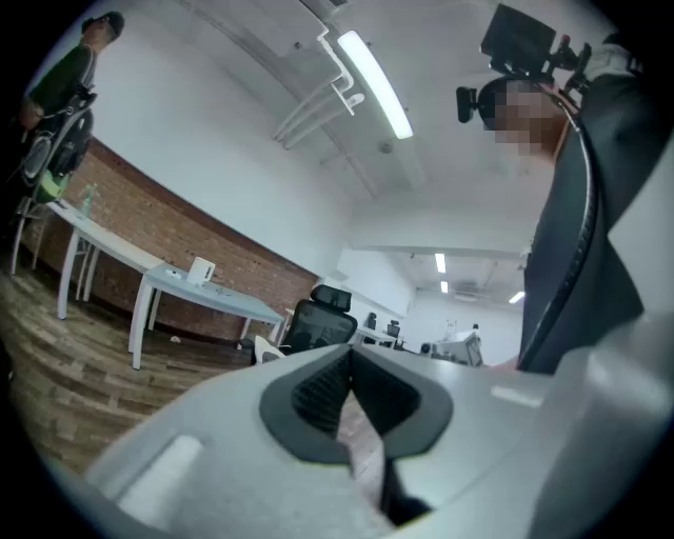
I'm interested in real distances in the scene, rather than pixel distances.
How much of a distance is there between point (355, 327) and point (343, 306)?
0.178 m

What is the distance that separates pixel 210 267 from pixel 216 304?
413 mm

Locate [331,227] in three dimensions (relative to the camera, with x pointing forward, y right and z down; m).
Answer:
(2.716, -0.176, -0.674)

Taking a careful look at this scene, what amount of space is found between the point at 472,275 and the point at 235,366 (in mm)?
5971

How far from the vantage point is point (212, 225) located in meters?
1.473

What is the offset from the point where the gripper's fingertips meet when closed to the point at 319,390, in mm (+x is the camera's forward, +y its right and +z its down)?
(-41, -19, 11)

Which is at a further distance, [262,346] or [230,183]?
[230,183]

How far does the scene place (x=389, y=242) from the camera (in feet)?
7.684

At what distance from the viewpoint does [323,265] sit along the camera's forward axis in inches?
105.03

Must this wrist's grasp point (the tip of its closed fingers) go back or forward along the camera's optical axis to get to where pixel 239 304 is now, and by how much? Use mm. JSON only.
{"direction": "forward", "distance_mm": 1091}

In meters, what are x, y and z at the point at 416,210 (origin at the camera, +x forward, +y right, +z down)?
(2.277, 1.182, -0.887)

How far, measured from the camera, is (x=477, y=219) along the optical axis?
66.19 inches

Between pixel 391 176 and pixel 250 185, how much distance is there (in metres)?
2.149

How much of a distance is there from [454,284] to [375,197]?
4.698 m

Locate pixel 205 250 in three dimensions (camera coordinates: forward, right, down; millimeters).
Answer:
(1448, -1511, -182)

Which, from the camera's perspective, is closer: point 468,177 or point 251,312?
point 251,312

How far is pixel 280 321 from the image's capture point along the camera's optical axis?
140.7 cm

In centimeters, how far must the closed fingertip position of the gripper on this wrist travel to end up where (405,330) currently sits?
705.0

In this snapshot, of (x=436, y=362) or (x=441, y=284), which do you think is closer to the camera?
(x=436, y=362)

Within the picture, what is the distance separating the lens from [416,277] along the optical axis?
5.618 meters

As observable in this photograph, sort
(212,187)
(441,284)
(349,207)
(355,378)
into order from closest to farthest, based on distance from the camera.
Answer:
(355,378) < (212,187) < (349,207) < (441,284)

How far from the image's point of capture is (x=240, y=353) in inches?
65.78

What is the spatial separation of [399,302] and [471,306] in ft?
9.838

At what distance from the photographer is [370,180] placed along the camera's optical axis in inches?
102.21

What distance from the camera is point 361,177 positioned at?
246.8 centimetres

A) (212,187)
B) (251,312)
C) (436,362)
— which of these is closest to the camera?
(436,362)

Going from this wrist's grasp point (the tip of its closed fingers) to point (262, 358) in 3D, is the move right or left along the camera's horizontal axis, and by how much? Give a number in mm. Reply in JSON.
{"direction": "left", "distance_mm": 480}
